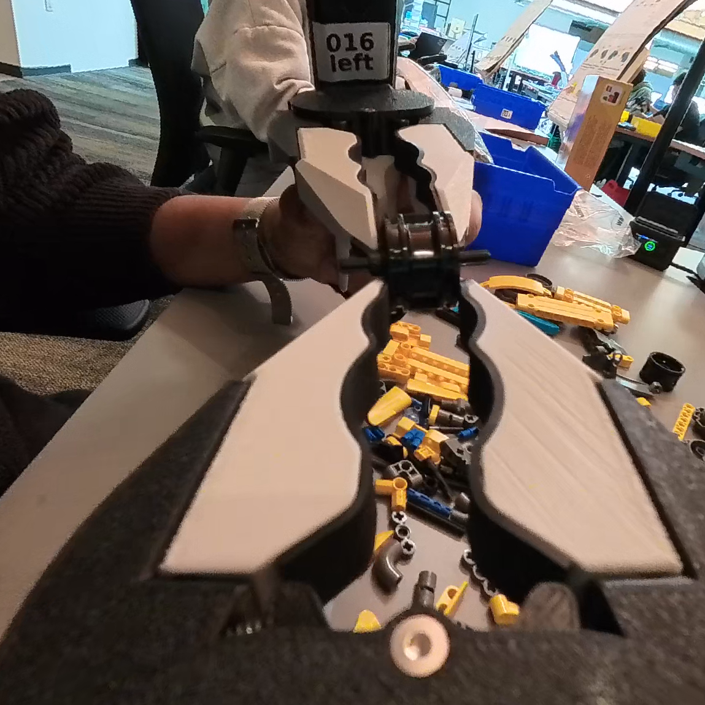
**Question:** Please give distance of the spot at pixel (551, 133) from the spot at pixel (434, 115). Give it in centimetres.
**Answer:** Around 403.8 cm.

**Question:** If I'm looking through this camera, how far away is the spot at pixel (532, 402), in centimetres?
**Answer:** Around 8.6 cm.

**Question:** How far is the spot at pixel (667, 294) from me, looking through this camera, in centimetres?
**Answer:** Around 56.1 cm.

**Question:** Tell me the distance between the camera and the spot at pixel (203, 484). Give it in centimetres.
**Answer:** Around 8.0 cm.

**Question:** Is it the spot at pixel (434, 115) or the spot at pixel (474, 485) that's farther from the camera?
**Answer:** The spot at pixel (434, 115).

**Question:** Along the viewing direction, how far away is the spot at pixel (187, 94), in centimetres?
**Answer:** Around 115.7 cm.

